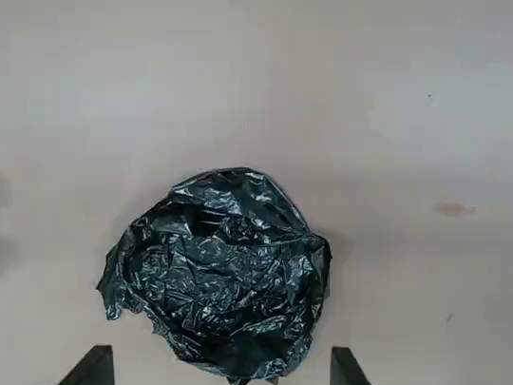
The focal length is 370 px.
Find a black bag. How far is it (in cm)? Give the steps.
Position in the image: (221, 263)
Opposite edges: (137, 219), (317, 320)
Apparent size = √((317 − 137)² + (320 − 219)²) = 206 px
True size ≈ 33.9 cm
Distance from the camera = focal length × true size / apparent size = 370 × 33.9 / 206 = 60.9 cm
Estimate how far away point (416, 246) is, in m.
0.64
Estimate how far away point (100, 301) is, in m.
0.67
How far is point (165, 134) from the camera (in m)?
0.59
